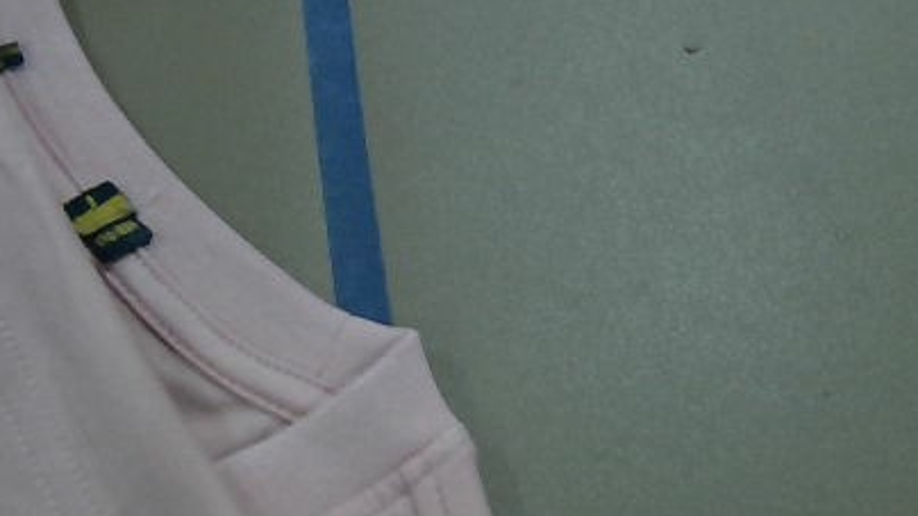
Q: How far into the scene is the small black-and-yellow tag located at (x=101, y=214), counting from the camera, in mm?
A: about 206 mm
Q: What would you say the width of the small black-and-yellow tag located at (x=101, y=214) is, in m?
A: about 0.011 m
